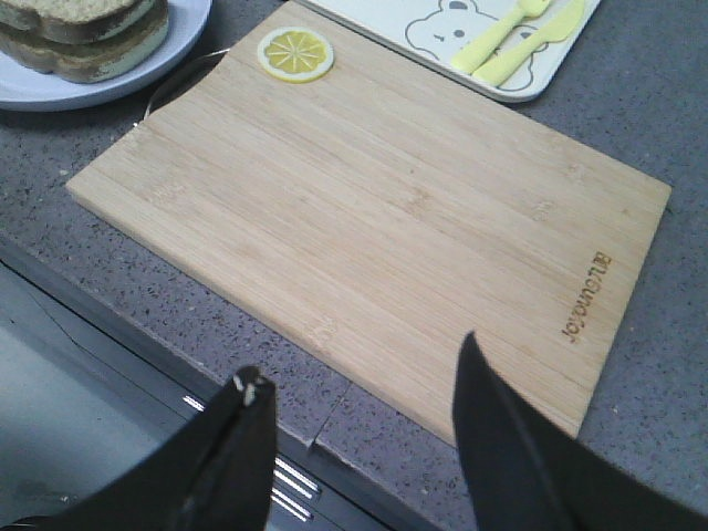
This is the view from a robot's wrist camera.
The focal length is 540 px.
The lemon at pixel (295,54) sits 350 mm from the gripper's fingertips.
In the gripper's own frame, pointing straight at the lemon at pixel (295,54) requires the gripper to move up.
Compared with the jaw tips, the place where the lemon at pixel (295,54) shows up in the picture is higher.
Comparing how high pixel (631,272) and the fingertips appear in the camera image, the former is higher.
